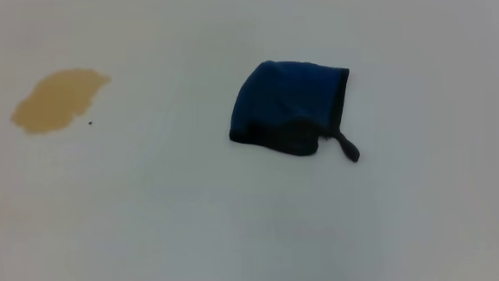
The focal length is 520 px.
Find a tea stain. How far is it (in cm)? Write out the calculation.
Position in the image: (57, 99)
Edges: (29, 132), (87, 69)
Size in pixels = sqrt((87 - 29)**2 + (132 - 69)**2) = 86 px
True size ~ 10.7 cm
Distance = focal length * true size / size in pixels = 520 * 10.7 / 86 = 64.7 cm
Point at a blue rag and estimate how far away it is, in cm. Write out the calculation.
Position in the image: (289, 117)
Edges: (236, 101), (341, 113)
Size in pixels = sqrt((341 - 236)**2 + (113 - 101)**2) = 106 px
True size ~ 12.0 cm
Distance = focal length * true size / size in pixels = 520 * 12.0 / 106 = 58.9 cm
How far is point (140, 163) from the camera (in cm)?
56.7
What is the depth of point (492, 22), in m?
0.684
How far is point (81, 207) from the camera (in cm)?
53.9
